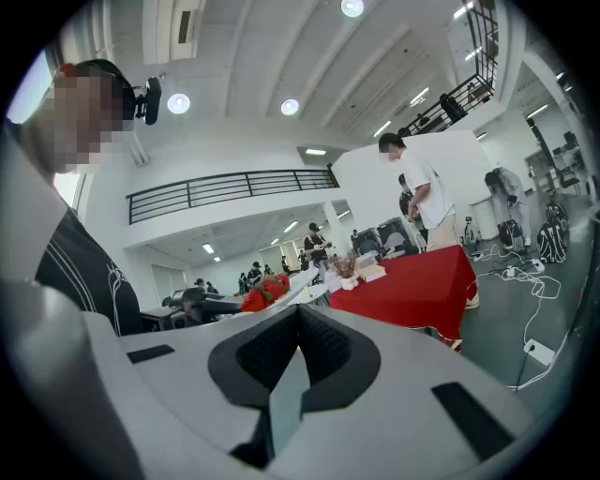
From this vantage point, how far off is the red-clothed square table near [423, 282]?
0.51 metres
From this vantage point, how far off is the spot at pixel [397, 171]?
2.87 metres
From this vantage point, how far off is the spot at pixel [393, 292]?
0.58 metres
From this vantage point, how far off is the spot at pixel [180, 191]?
2.58 metres
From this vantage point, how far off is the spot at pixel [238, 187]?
3.23 metres
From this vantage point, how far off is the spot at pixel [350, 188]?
4.25 metres
